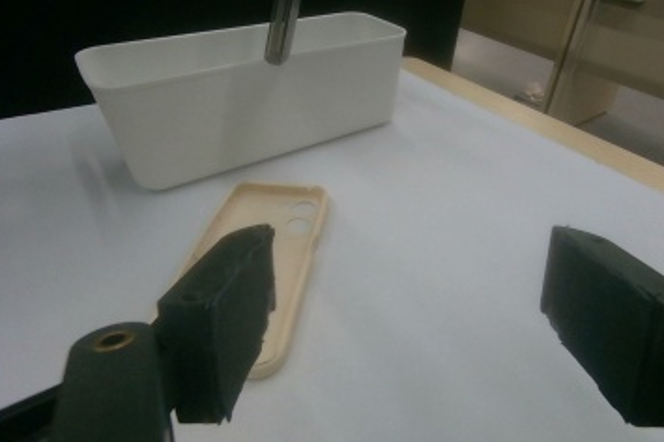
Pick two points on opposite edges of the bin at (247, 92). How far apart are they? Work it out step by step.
True span ≈ 25.9 cm
Opposite edges: (109, 123), (403, 45)
Span in pixels = √((403 − 109)² + (123 − 45)²) = 304 px
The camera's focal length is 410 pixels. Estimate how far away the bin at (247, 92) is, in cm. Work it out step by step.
Distance from the camera = focal length × true span / span in pixels = 410 × 25.9 / 304 = 34.9 cm
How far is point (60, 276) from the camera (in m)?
0.264
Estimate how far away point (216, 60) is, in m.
0.389
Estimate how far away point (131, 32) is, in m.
0.785
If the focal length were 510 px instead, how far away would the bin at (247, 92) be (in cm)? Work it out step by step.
Distance from the camera = focal length × true span / span in pixels = 510 × 25.9 / 304 = 43.5 cm
